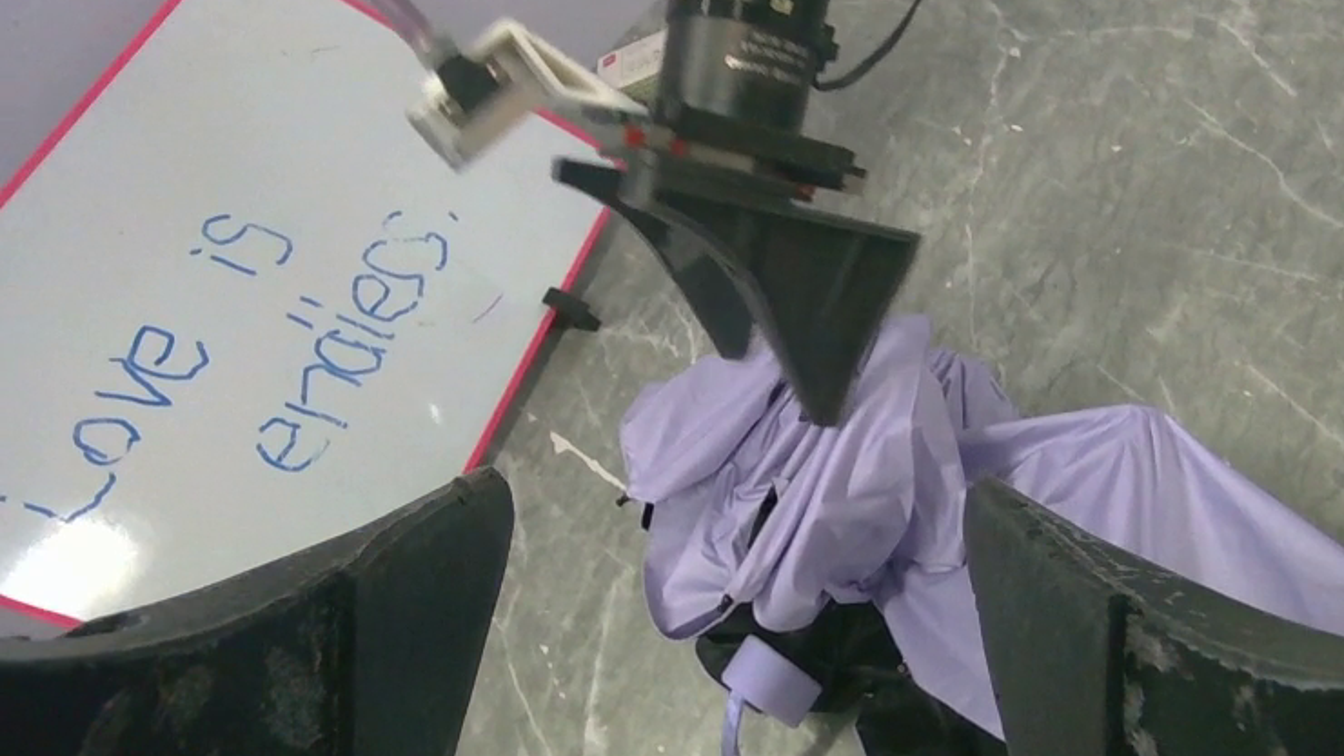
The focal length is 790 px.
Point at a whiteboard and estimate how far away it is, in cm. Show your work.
Position in the image: (275, 318)
Endpoints: (65, 617), (404, 47)
Size in pixels = sqrt((404 - 65)^2 + (617 - 47)^2) = 663 px
True size ≈ 40.1 cm
Depth = focal length * true size / size in pixels = 790 * 40.1 / 663 = 47.8 cm
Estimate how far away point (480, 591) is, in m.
0.13
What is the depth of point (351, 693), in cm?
9.1
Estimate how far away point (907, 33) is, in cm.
60.5
